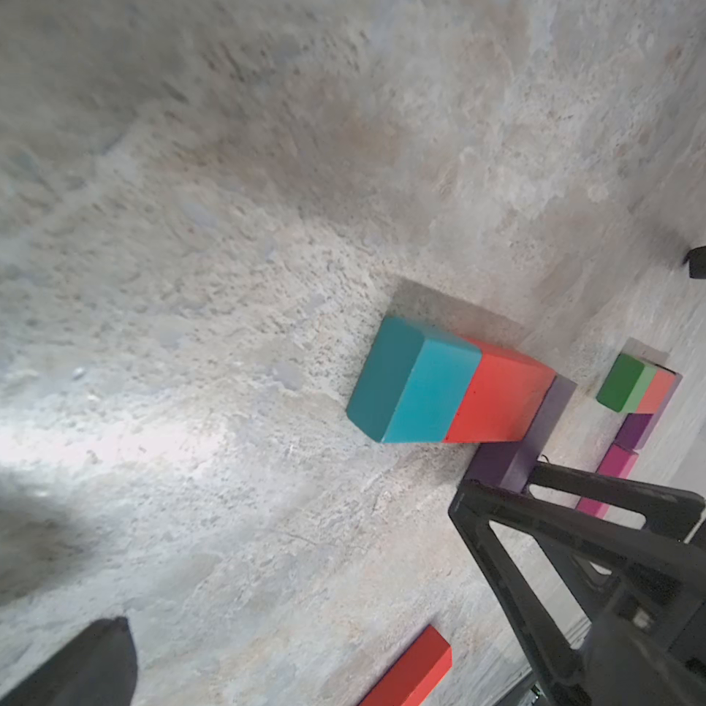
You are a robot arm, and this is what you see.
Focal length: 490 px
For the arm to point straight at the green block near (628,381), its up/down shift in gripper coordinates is 46 millimeters down.
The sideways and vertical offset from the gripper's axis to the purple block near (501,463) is 55 millimeters to the right and 34 millimeters down.
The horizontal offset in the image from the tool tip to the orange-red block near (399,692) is 18 millimeters to the right.
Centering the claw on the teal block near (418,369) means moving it 14 millimeters to the right and 30 millimeters up.
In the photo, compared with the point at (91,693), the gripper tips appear higher.
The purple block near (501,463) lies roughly 113 millimeters from the fingertips.
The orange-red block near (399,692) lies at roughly 238 millimeters from the camera.
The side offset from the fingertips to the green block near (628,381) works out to 148 millimeters to the right.
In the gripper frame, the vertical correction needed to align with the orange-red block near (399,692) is 155 millimeters down.
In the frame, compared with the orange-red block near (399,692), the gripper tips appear higher.
